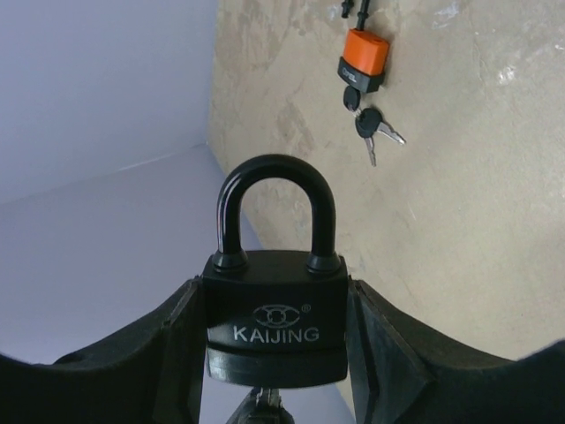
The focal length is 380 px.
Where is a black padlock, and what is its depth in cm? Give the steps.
Position in the image: (275, 291)
Endpoints: (204, 271), (347, 271)
Apparent size = 347 - 204 = 143 px
Actual size: about 5.3 cm
Depth = focal length * actual size / apparent size = 380 * 5.3 / 143 = 14.1 cm
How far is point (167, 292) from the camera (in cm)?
77.9
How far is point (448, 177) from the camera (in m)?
0.323
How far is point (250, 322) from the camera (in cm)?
13.8
